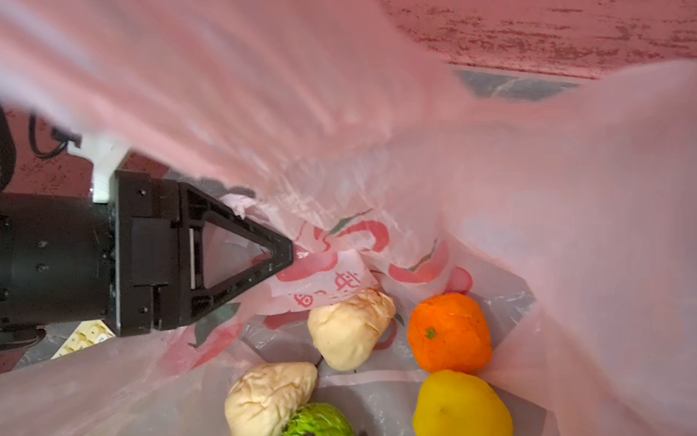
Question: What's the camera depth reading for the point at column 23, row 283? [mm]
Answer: 141

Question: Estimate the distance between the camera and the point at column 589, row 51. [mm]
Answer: 479

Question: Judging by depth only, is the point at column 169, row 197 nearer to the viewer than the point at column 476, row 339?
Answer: Yes

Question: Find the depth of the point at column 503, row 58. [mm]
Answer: 535

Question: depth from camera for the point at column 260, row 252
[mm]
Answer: 221

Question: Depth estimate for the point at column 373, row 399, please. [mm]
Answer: 333

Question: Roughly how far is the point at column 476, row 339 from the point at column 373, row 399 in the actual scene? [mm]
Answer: 108

